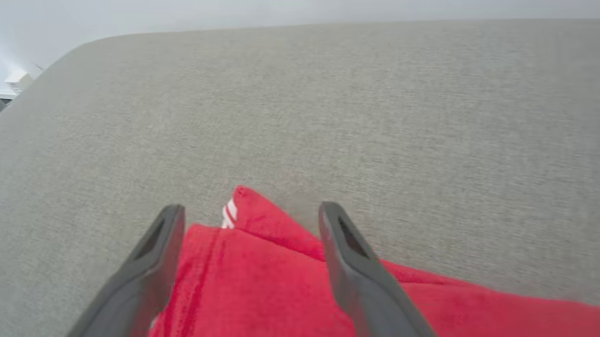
What's the length of the vector from point (x=559, y=284) to point (x=319, y=296)? Report lengths in m. A rough figure will do.

0.12 m

the depth at point (x=448, y=245)? Report lengths in m. A rough figure will do.

0.19 m

How far back from the lens is point (x=197, y=261)? Report lengths in m. A rough figure will do.

0.17 m

Can you see whether point (x=559, y=284) or point (x=574, y=77) is farther from the camera?

Point (x=574, y=77)

How far off is point (x=500, y=98) from point (x=574, y=77)? Report lengths in m. A rough figure will do.

0.06 m

distance from point (x=235, y=309) to point (x=197, y=261)? Report lengths in m. A rough figure will do.

0.03 m

Camera distance of point (x=500, y=98)? Report lengths in m. A rough figure will do.

0.26 m

